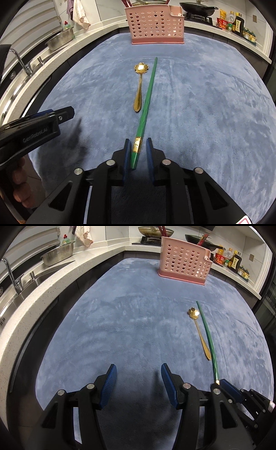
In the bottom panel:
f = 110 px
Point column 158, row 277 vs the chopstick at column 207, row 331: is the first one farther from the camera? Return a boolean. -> true
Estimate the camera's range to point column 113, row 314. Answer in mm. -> 206
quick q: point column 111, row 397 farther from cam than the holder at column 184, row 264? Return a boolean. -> false
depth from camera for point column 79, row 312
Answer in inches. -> 8.3
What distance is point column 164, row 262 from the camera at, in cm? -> 26.8
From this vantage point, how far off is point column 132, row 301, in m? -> 0.229
